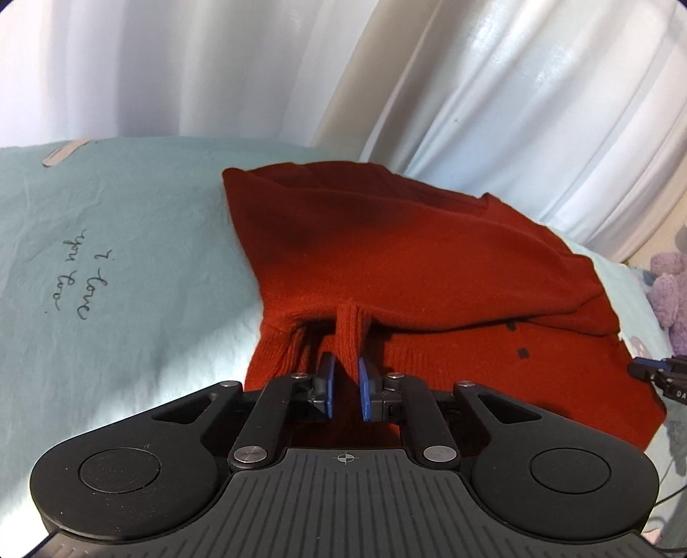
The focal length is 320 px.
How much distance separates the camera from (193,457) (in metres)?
0.054

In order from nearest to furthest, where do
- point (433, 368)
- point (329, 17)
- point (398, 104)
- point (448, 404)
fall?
point (448, 404)
point (433, 368)
point (329, 17)
point (398, 104)

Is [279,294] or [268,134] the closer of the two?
[279,294]

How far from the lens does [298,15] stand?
23.3cm

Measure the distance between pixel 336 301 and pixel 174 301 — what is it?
106mm

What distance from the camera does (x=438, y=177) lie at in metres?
0.431

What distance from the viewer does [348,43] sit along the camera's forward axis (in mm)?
264

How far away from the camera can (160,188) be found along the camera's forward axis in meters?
0.243

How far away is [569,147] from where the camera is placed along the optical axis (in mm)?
402

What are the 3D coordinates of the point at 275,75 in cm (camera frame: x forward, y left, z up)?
(28.2, 7.6, 21.4)

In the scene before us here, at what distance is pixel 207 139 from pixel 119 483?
35.3 centimetres

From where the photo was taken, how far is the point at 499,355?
0.702 feet

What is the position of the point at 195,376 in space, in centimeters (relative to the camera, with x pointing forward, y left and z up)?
(15.9, 8.5, -5.5)

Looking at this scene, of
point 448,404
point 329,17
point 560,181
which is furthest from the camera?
point 560,181

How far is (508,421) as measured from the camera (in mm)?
73

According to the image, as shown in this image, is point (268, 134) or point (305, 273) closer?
point (305, 273)

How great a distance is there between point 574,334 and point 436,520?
1.052 feet

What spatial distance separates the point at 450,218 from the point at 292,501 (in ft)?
0.929

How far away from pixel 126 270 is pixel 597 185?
0.724 metres

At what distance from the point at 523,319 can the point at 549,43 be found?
0.353 m

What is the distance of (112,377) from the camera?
0.137 meters

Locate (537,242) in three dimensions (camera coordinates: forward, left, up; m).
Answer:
(0.312, -0.215, 0.040)

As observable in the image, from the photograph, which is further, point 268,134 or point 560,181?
point 560,181
